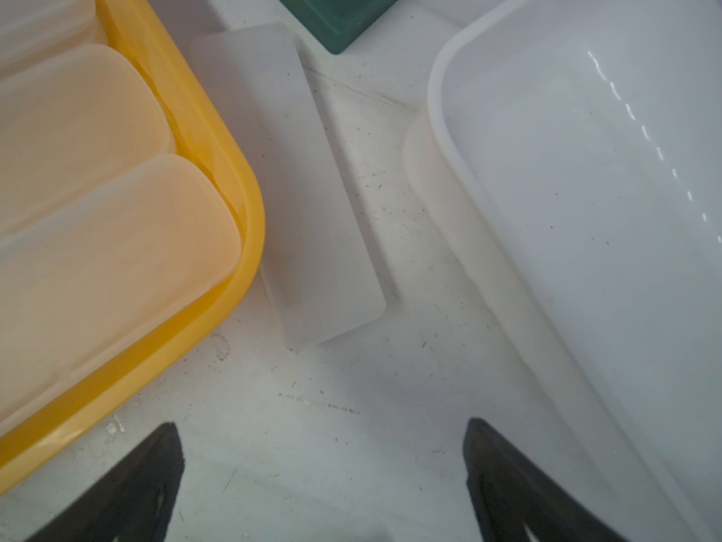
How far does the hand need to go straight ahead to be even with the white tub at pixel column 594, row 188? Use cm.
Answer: ~19.4 cm
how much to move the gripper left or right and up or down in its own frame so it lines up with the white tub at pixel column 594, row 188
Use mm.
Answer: right: 230 mm, up: 28 mm
